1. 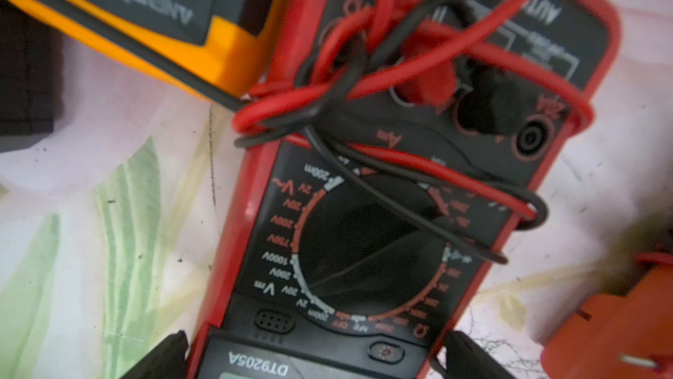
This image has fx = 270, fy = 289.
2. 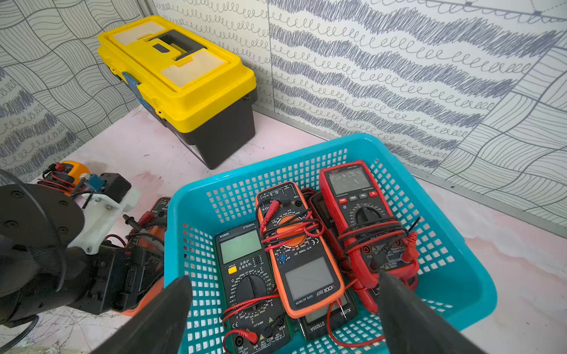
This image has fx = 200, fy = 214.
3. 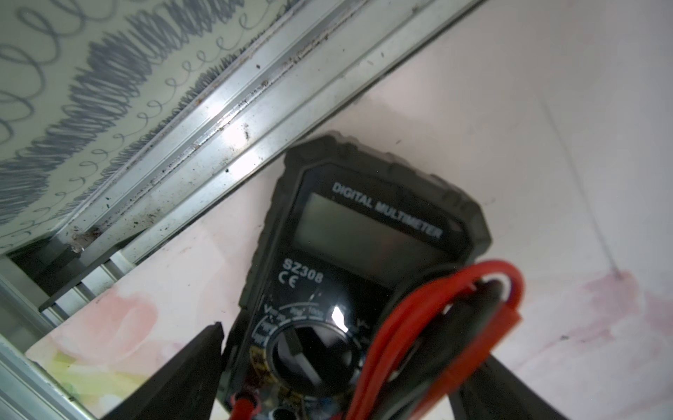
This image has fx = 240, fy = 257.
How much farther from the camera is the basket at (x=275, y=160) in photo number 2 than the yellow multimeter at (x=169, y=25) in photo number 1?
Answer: 10 inches
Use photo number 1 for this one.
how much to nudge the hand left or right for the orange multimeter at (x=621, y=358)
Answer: right 5 inches
